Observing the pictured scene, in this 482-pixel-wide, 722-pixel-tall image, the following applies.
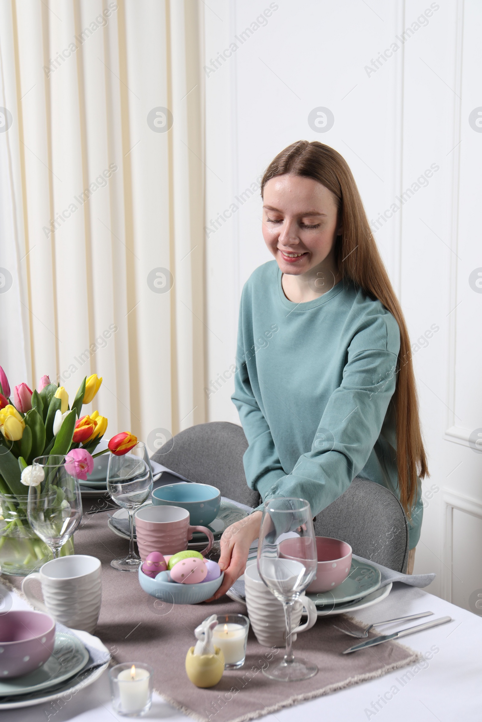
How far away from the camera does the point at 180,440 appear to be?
1939mm

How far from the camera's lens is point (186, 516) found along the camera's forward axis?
3.48ft

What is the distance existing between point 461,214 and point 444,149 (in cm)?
20

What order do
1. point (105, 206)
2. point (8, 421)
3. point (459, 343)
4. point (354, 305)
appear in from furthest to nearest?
point (105, 206)
point (459, 343)
point (354, 305)
point (8, 421)

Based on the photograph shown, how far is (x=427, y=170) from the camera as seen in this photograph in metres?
1.91

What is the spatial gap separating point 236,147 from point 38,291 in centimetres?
109

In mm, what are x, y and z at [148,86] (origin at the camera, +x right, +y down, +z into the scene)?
(-407, -1205, 2826)

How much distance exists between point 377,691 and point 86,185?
95.3 inches

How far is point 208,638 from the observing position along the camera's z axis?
0.74 m

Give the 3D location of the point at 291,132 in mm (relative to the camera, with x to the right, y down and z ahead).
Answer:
(196, -887, 2502)

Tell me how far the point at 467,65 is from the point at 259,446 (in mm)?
1162

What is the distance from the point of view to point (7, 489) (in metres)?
1.08

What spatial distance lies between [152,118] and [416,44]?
1.35m

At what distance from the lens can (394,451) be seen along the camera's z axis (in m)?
1.49

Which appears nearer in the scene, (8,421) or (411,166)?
(8,421)

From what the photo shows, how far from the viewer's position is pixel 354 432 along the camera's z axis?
120 centimetres

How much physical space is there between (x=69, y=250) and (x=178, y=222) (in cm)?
57

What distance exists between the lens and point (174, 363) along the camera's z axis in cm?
312

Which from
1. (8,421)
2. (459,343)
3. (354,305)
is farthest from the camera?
(459,343)

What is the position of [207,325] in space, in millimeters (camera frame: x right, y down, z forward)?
(-165, -177, 3207)

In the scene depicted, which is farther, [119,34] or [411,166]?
[119,34]

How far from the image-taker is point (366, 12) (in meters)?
2.07

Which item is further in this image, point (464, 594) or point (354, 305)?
point (464, 594)
